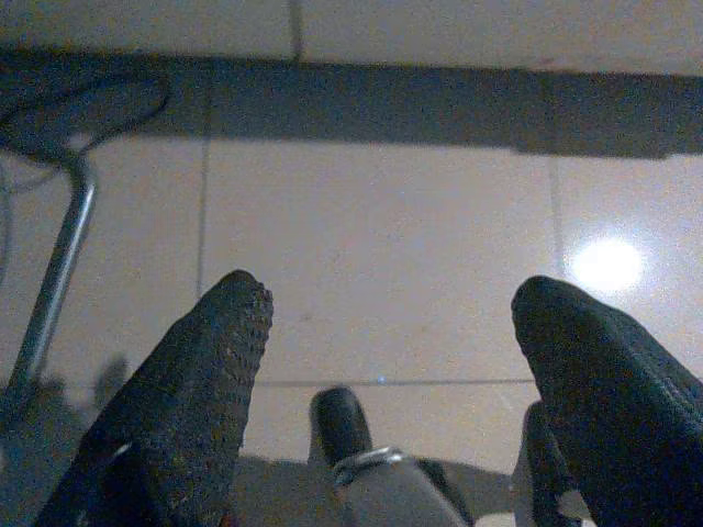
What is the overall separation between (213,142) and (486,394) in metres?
0.560

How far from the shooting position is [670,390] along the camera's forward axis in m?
0.062

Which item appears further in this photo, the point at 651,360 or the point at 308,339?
the point at 308,339

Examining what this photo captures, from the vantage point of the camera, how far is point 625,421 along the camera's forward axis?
6.5 centimetres

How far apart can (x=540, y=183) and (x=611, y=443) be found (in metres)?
0.714

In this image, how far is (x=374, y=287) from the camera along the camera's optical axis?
672 mm

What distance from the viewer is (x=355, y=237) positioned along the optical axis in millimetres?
683

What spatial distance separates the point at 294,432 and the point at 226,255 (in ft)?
0.904

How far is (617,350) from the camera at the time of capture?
0.229 feet

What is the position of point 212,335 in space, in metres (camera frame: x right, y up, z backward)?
(-0.024, -0.012, -0.076)

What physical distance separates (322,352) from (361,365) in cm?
6.0

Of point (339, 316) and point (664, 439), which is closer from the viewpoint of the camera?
point (664, 439)

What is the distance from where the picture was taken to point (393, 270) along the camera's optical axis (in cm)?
67.7

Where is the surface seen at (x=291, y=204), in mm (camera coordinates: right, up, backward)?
(-94, 89, -685)

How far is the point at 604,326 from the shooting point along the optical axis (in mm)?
75

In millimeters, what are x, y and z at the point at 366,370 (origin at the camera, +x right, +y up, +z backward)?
(19, -156, -654)

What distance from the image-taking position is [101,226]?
2.162ft

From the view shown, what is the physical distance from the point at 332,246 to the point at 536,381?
1.939 ft

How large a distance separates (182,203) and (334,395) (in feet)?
1.185

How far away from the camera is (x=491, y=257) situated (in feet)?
2.264
